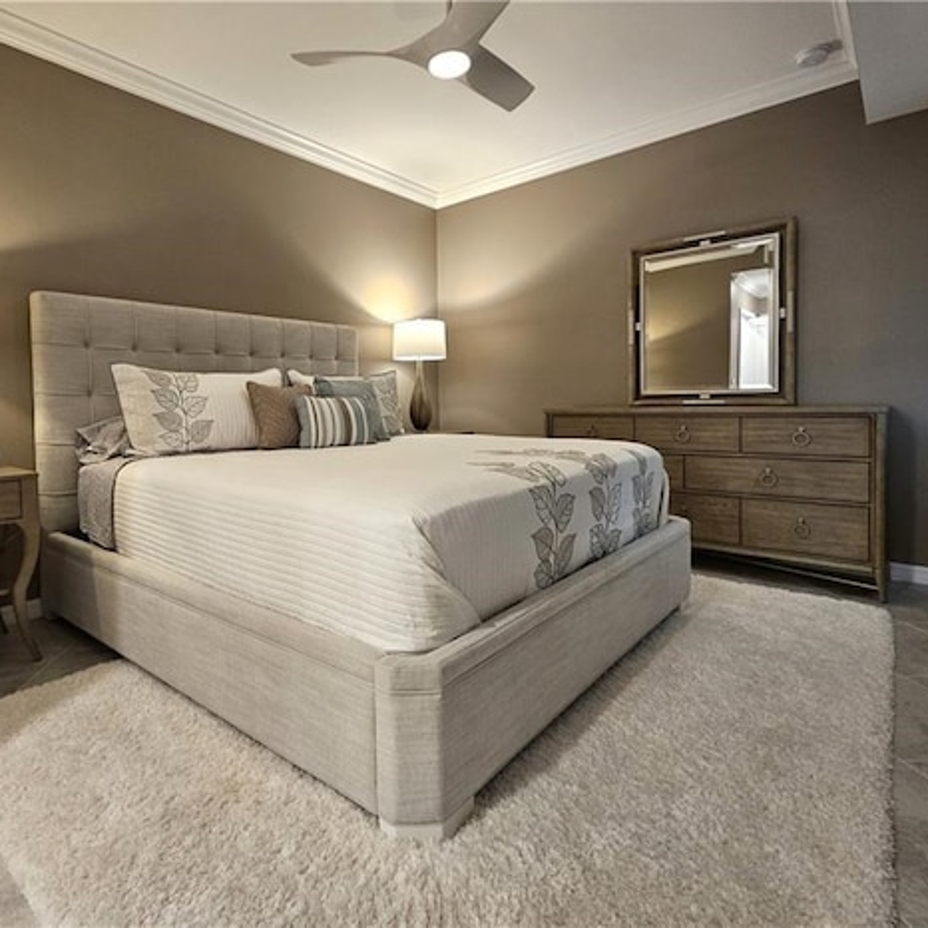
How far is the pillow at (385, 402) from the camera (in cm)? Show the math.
Edge pixels: (380, 371), (397, 435)
Real size: about 37.7 cm
Size in pixels = sqrt((397 - 380)^2 + (435 - 371)^2) = 66 px
Focal length: about 610 px
Distance from the camera = focal length * real size / size in pixels = 610 * 37.7 / 66 = 348.4 cm
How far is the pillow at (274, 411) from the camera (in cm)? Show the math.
Edge pixels: (278, 386), (278, 449)
Real size: about 28.9 cm
Size in pixels = 449 - 386 = 63 px
Distance from the camera = focal length * real size / size in pixels = 610 * 28.9 / 63 = 279.8 cm
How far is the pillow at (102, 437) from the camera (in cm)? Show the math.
Edge pixels: (75, 447), (128, 436)
Real size: about 23.7 cm
Size in pixels = sqrt((128 - 75)^2 + (447 - 436)^2) = 54 px
Distance from the camera = focal length * real size / size in pixels = 610 * 23.7 / 54 = 267.7 cm
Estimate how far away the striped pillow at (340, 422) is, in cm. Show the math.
Edge pixels: (298, 423), (372, 423)
Real size: about 34.5 cm
Size in pixels = 372 - 298 = 74 px
Distance from the camera = focal length * real size / size in pixels = 610 * 34.5 / 74 = 284.4 cm
